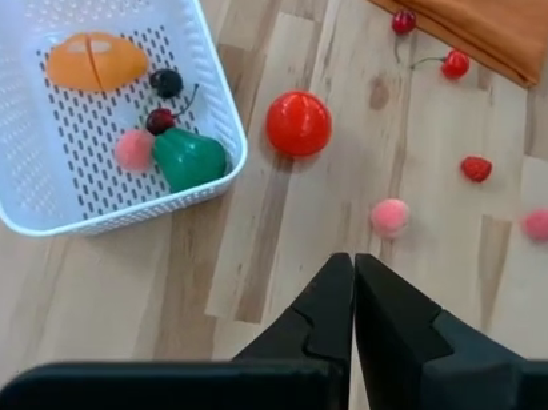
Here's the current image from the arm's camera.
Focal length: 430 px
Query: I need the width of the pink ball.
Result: About 1.0 inches.
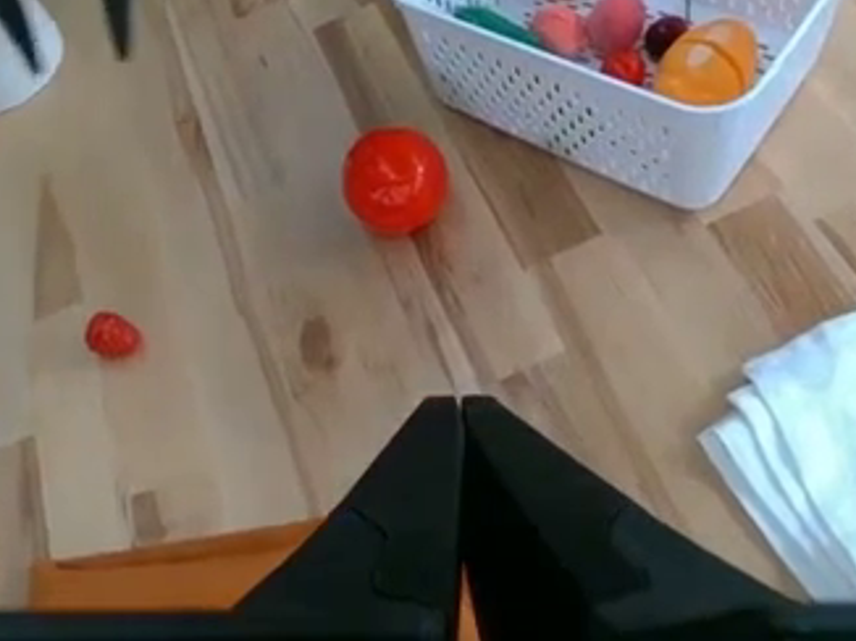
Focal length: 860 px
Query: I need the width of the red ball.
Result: About 2.1 inches.
